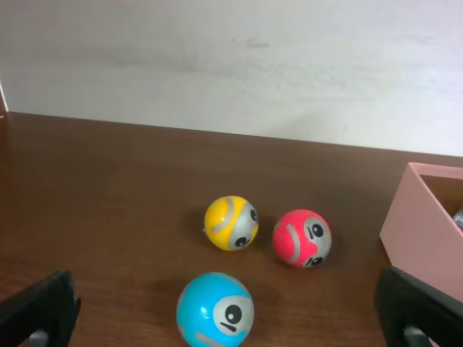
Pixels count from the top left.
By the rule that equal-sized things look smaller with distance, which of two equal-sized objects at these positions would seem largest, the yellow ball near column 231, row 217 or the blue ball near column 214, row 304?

The blue ball

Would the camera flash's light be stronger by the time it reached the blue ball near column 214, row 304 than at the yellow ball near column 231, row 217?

Yes

